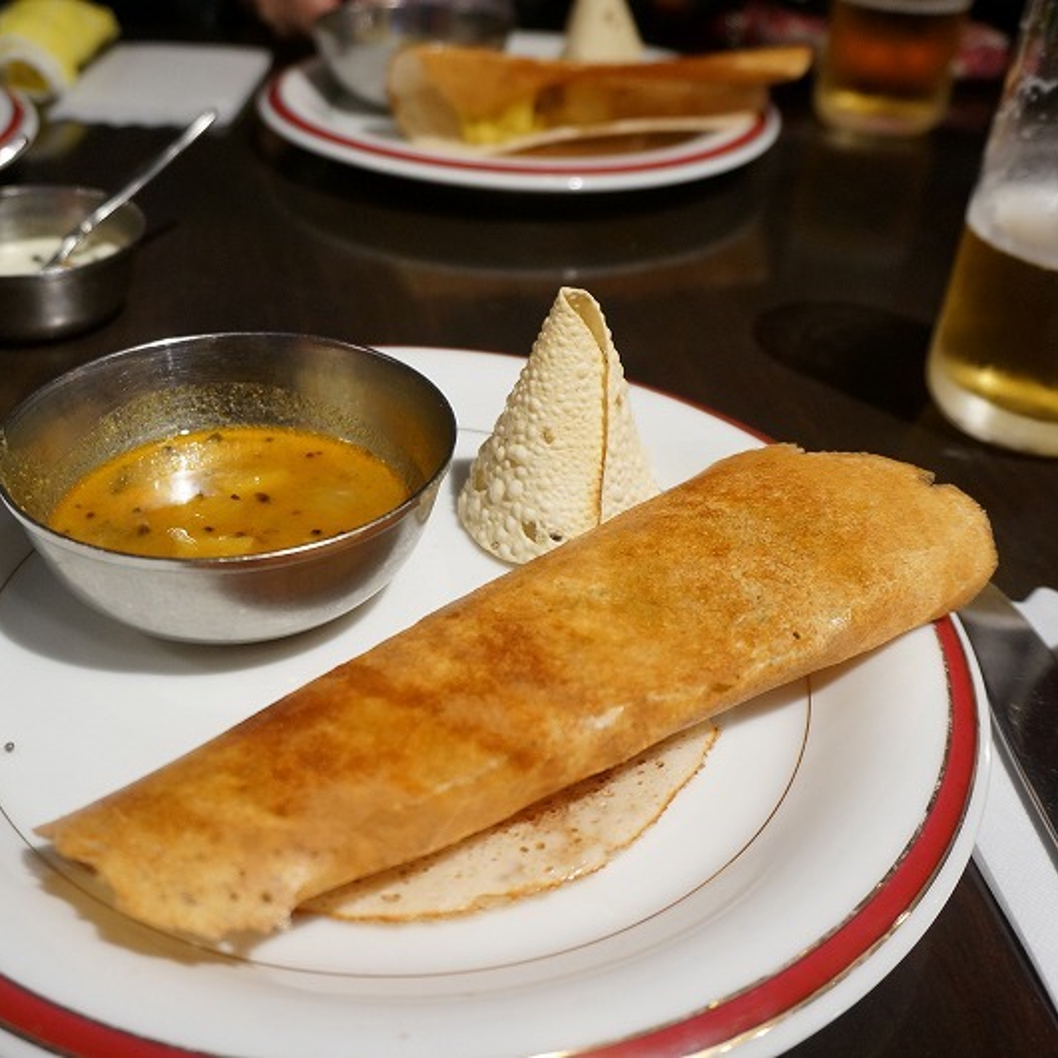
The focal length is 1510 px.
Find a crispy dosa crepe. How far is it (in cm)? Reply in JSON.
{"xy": [534, 686], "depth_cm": 32.3}
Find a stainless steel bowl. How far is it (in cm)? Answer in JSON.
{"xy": [214, 401], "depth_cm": 42.1}
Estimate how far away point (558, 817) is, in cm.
33.4
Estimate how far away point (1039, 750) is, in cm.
34.9
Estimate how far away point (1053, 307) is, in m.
0.449
